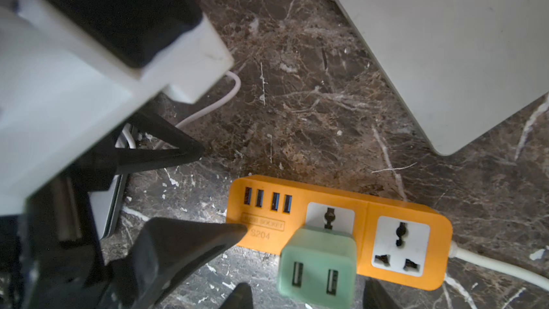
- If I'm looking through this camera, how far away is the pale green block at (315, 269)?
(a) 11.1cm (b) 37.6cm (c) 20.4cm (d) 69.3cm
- a
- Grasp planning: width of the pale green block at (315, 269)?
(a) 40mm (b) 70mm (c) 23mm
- a
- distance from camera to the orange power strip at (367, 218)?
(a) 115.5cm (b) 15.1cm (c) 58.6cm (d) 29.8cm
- b
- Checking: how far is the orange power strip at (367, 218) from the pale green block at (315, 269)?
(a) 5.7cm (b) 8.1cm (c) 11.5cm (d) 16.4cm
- a
